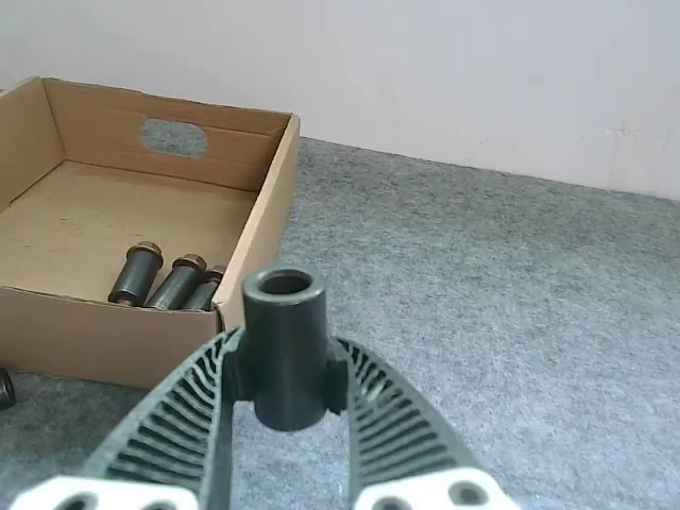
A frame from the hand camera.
Input: whats closer to the camera the spot at pixel (x=659, y=56) or the spot at pixel (x=238, y=250)
1: the spot at pixel (x=238, y=250)
2: the spot at pixel (x=659, y=56)
Output: 1: the spot at pixel (x=238, y=250)
Input: Which object has the greater depth, the spot at pixel (x=105, y=317) or the spot at pixel (x=270, y=118)?
1: the spot at pixel (x=105, y=317)
2: the spot at pixel (x=270, y=118)
Output: 2: the spot at pixel (x=270, y=118)
Input: ok so the spot at pixel (x=233, y=319) and the spot at pixel (x=123, y=50), which one is further away from the camera in this shot
1: the spot at pixel (x=233, y=319)
2: the spot at pixel (x=123, y=50)
Output: 2: the spot at pixel (x=123, y=50)
Input: What's the depth to the spot at pixel (x=107, y=386)?
1: 6.4 cm
2: 23.2 cm
3: 12.2 cm
Output: 2: 23.2 cm
Input: Estimate the true distance between the spot at pixel (x=270, y=118) and the spot at pixel (x=233, y=319).
1: 17.9 cm
2: 38.2 cm
3: 81.5 cm
4: 174.2 cm
Output: 1: 17.9 cm
Input: Give me the direct distance from the spot at pixel (x=105, y=317) to the spot at pixel (x=123, y=50).
1: 71.6 cm
2: 33.2 cm
Output: 2: 33.2 cm
